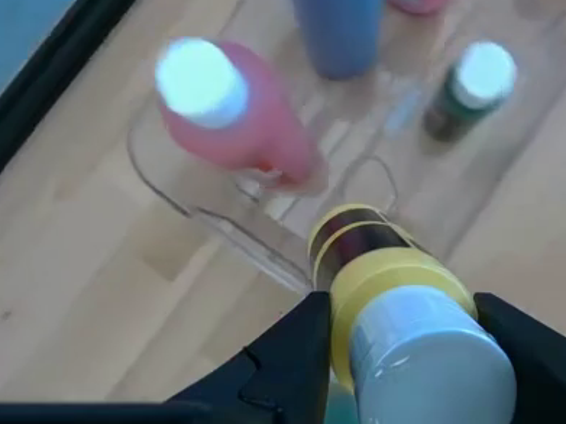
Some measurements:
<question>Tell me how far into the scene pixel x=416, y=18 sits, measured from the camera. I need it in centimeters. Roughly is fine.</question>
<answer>32 centimeters</answer>
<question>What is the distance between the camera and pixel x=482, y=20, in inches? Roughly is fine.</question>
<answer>12 inches</answer>
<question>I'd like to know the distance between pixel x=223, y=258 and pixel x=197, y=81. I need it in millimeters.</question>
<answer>186 millimeters</answer>
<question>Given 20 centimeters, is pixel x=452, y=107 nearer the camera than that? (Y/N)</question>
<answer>N</answer>
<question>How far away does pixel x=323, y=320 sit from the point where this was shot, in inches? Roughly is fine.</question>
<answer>3 inches</answer>
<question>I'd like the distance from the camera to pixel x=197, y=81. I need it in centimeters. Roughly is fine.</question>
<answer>17 centimeters</answer>
